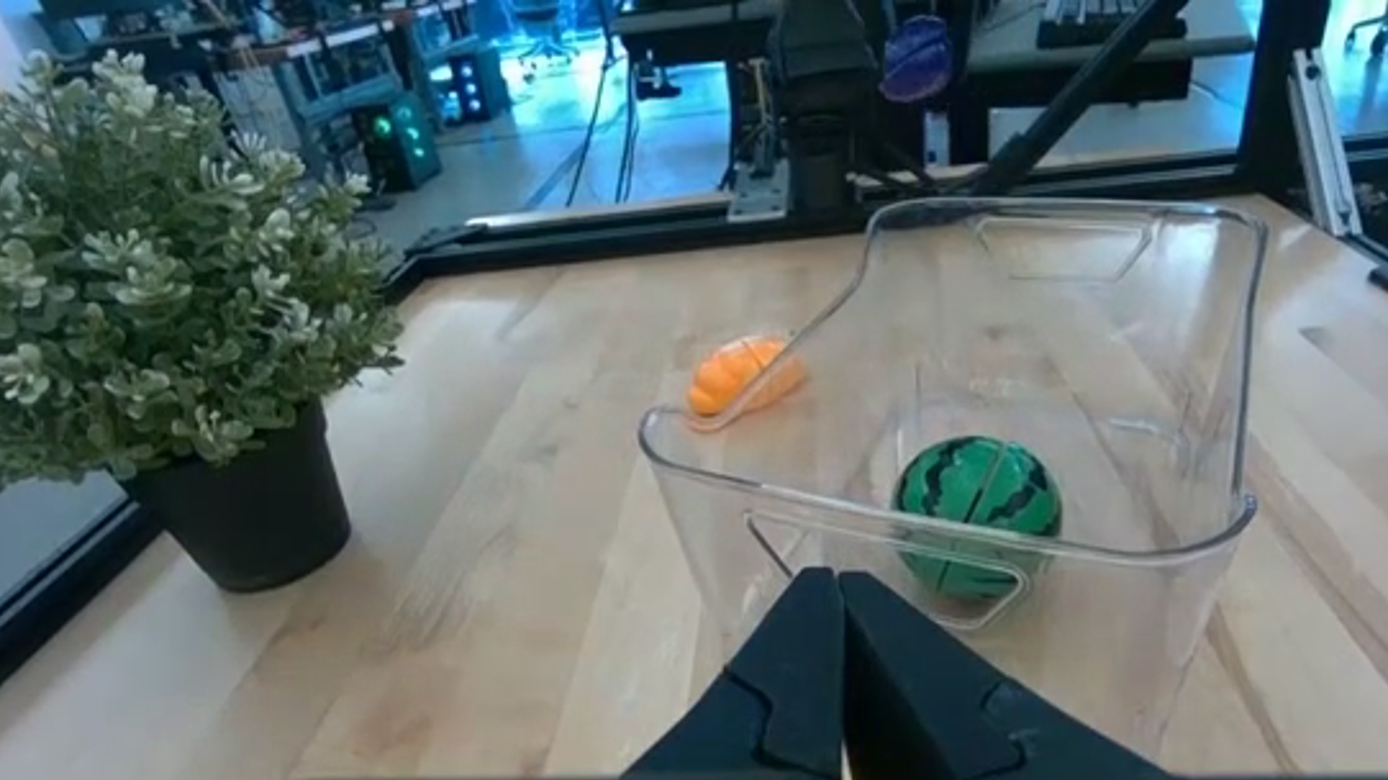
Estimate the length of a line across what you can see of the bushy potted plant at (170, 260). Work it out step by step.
Real span ≈ 17.6 cm
Endpoints: (170, 96), (170, 529)
Apparent span = 529 − 96 = 433 px
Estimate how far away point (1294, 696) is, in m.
0.273
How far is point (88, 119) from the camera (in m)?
0.287
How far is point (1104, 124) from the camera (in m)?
0.902
